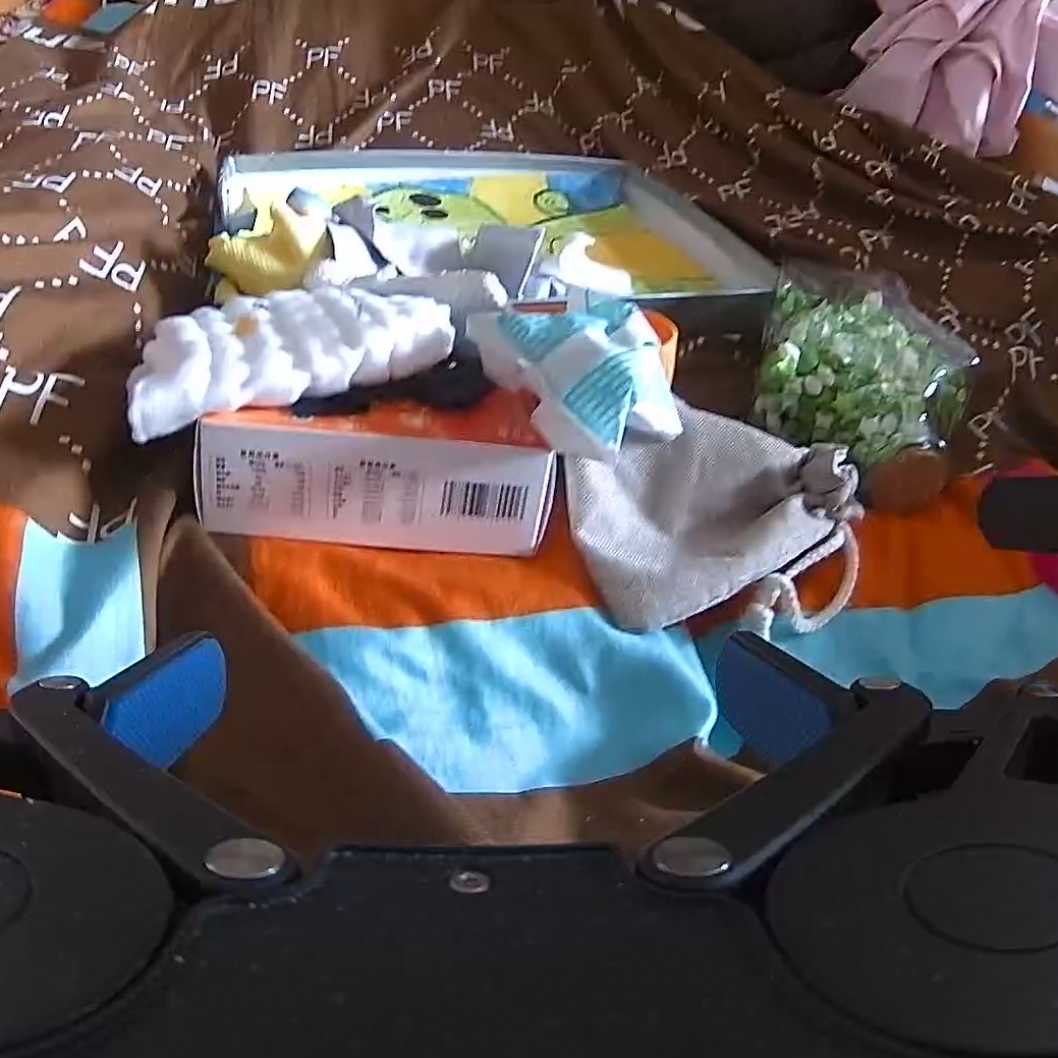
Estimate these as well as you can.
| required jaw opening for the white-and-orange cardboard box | 5.1cm |
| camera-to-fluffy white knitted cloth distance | 26.4cm |
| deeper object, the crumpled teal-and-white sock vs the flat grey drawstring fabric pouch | the flat grey drawstring fabric pouch |
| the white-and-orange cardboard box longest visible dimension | 12.9cm |
